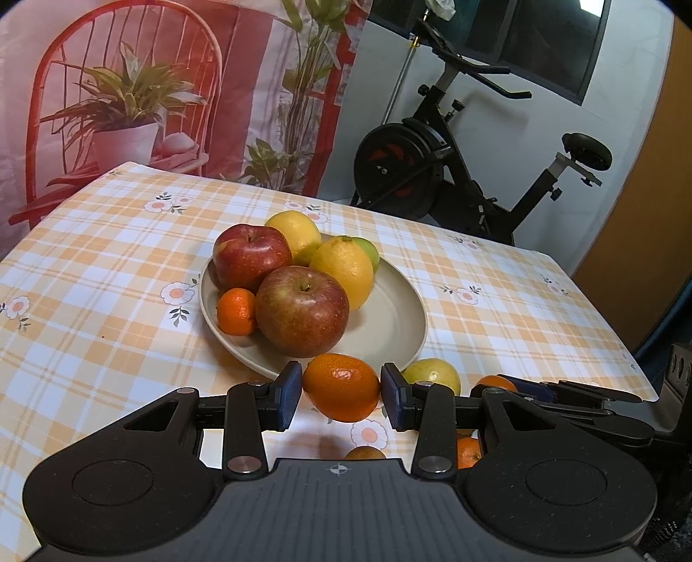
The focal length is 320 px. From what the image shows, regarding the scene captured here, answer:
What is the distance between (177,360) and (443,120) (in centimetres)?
132.5

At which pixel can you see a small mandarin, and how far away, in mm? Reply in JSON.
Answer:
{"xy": [236, 312], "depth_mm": 220}

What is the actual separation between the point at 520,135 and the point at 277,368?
149.0cm

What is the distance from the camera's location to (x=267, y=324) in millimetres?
209

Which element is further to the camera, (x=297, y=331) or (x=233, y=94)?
(x=233, y=94)

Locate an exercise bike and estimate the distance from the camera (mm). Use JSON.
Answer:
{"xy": [454, 173], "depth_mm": 1210}

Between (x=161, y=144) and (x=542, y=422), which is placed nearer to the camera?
(x=542, y=422)

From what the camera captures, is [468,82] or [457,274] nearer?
[457,274]

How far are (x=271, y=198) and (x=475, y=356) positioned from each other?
347 millimetres

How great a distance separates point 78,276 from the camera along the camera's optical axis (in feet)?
0.77

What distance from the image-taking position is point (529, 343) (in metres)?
0.34

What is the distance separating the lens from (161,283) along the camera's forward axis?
10.39 inches

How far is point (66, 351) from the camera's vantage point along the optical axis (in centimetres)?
17.9

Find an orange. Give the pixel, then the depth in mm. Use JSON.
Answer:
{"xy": [342, 392], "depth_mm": 143}

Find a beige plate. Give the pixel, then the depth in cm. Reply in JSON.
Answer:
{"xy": [389, 329], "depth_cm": 28.9}

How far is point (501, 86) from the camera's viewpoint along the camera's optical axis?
1131 millimetres

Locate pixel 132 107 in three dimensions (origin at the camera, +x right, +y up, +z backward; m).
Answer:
(-0.369, 0.332, -0.421)

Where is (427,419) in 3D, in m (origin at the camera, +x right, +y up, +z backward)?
(0.024, -0.034, -0.081)

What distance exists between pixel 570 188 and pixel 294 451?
1.48 m

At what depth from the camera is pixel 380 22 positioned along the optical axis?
3.838 ft

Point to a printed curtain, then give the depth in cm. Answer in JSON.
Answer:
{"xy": [152, 87], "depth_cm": 42.6}

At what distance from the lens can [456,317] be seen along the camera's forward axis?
339 mm
